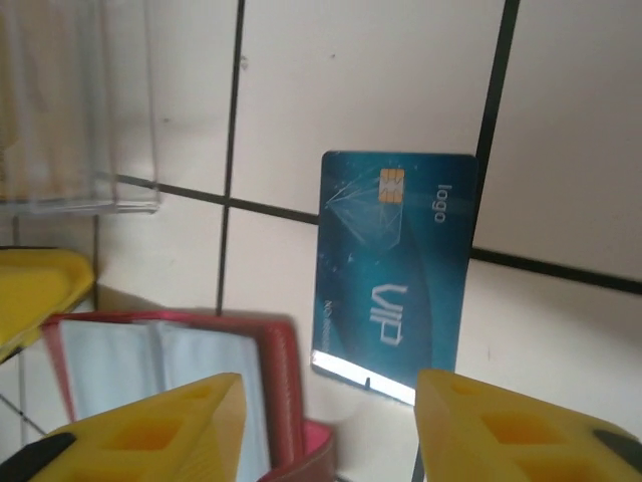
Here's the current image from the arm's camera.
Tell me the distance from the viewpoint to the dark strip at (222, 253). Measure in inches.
6.9 in

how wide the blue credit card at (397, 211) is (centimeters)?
5.3 cm

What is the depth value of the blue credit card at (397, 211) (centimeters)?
13.1 cm

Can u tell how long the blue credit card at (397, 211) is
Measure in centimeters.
8.3 cm

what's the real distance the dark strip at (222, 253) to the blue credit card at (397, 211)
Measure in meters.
0.083 m

